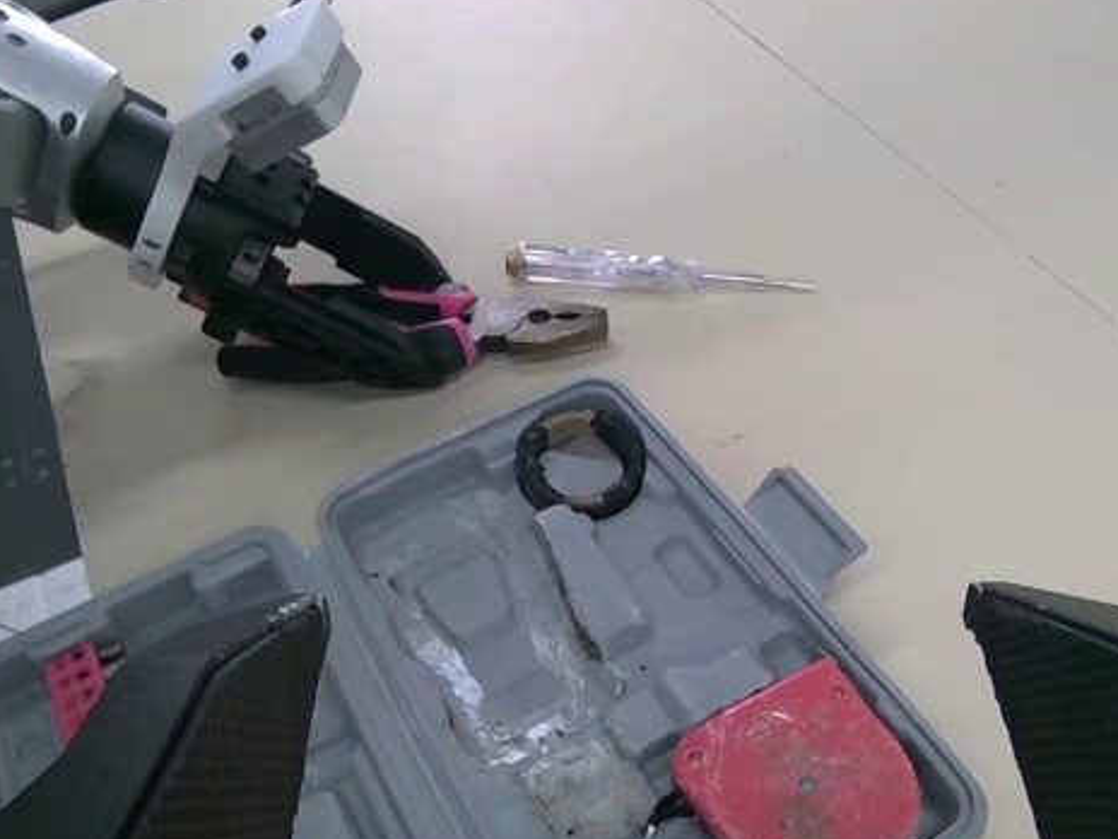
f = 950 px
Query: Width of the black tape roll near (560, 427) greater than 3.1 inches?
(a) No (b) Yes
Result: a
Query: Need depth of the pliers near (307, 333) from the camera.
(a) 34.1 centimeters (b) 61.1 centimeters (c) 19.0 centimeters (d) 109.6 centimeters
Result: a
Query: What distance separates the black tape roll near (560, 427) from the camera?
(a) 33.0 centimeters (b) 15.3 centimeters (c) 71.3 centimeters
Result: a
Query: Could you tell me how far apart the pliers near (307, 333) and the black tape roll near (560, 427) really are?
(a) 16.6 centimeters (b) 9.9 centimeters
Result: b
